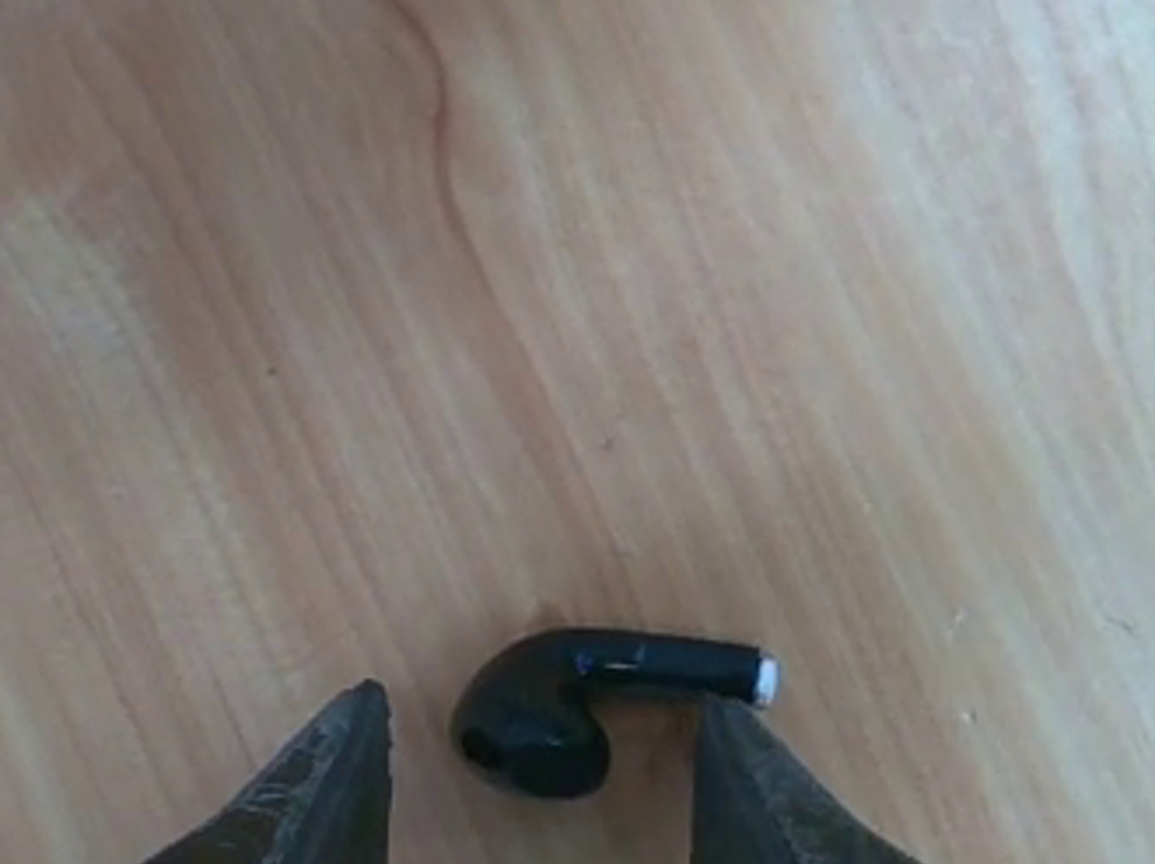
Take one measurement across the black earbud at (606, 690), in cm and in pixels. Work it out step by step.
True size ≈ 2.7 cm
Endpoints: (467, 760), (708, 640)
Size in the image = √((708 − 467)² + (760 − 640)²) = 269 px
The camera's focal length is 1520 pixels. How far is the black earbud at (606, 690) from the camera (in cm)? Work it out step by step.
Depth = focal length × true size ÷ size in the image = 1520 × 2.7 ÷ 269 = 15.3 cm
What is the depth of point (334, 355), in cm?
15.7
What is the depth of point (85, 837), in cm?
17.0
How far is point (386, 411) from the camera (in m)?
0.156
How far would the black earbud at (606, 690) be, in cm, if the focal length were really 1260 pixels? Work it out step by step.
Depth = focal length × true size ÷ size in the image = 1260 × 2.7 ÷ 269 = 12.6 cm
